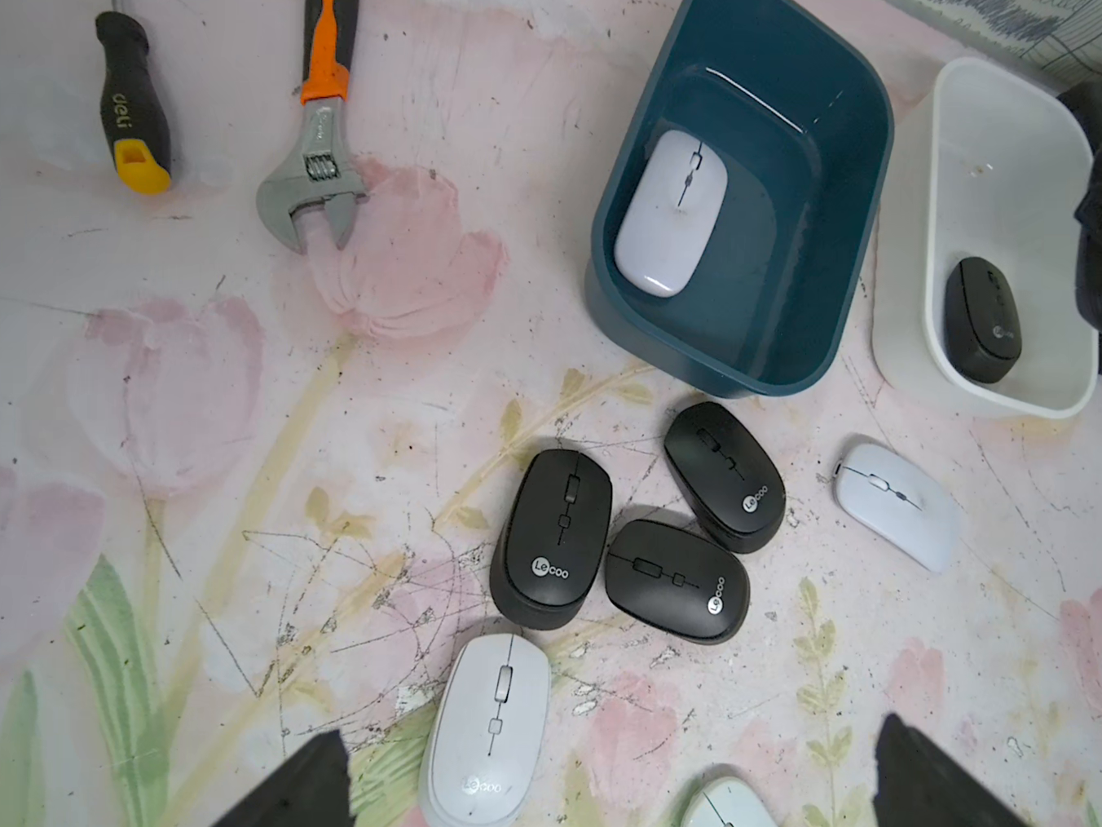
- So how long's the glossy white mouse seen at (x=884, y=491)?
A. 19 centimeters
B. 10 centimeters
- B. 10 centimeters
- I'd like to know the width of the glossy white mouse seen at (x=884, y=491).
A. 8 centimeters
B. 6 centimeters
C. 4 centimeters
D. 12 centimeters
- B. 6 centimeters
- In the actual world, the glossy white mouse seen at (x=884, y=491) is how far from the teal storage box seen at (x=760, y=83)?
A. 29 centimeters
B. 55 centimeters
C. 8 centimeters
D. 16 centimeters
- A. 29 centimeters
